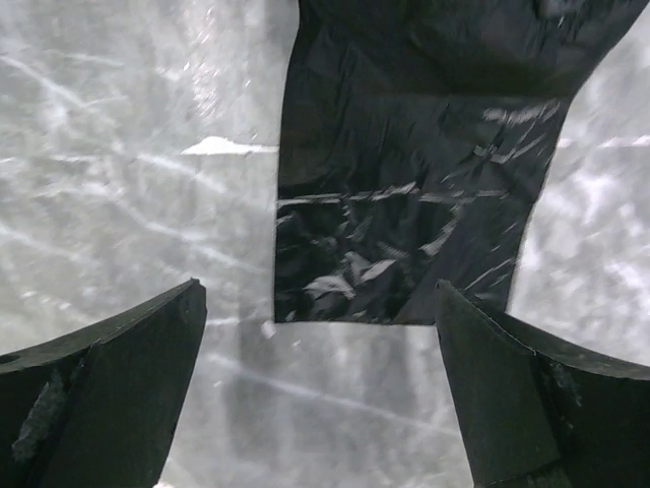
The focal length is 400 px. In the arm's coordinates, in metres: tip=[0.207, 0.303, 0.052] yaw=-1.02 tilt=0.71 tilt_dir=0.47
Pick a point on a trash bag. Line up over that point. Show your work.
Trash bag: at (425, 109)
Going straight down, the gripper lands at: (316, 268)
Offset right in the image ≈ 0.048 m
Offset up in the image ≈ 0.071 m
Image right, in the arm's axes = (cos(yaw), sin(yaw)) = (cos(-1.02), sin(-1.02)) = (0.523, -0.852)
Image up, in the arm's axes = (-sin(yaw), cos(yaw)) = (0.852, 0.523)
Move = offset right × image right + offset up × image up = 0.048 × (0.523, -0.852) + 0.071 × (0.852, 0.523) = (0.086, -0.004) m
Target = tip + move = (0.207, 0.303) + (0.086, -0.004) = (0.293, 0.299) m
Distance to move = √(0.086² + (-0.004)²) = 0.086 m
Lined up before moving (within 0.02 m)? 0.086 ≥ 0.02, so no
